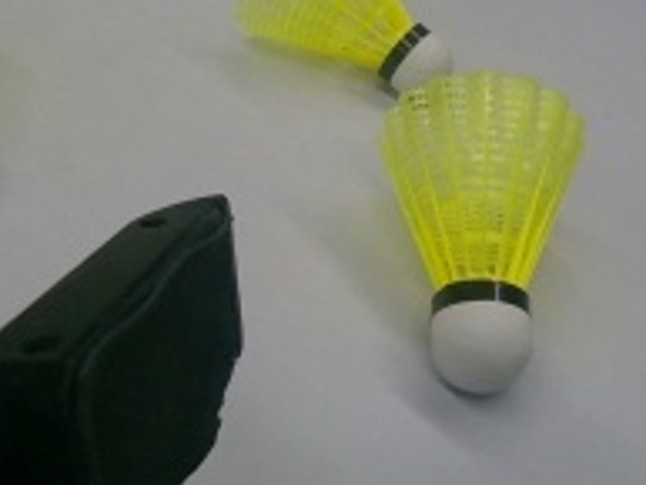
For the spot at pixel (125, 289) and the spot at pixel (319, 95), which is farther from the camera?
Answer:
spot at pixel (319, 95)
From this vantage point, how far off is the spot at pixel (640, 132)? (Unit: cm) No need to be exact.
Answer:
29
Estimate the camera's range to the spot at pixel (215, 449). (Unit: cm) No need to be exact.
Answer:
17
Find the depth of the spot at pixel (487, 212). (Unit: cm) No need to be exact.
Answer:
19
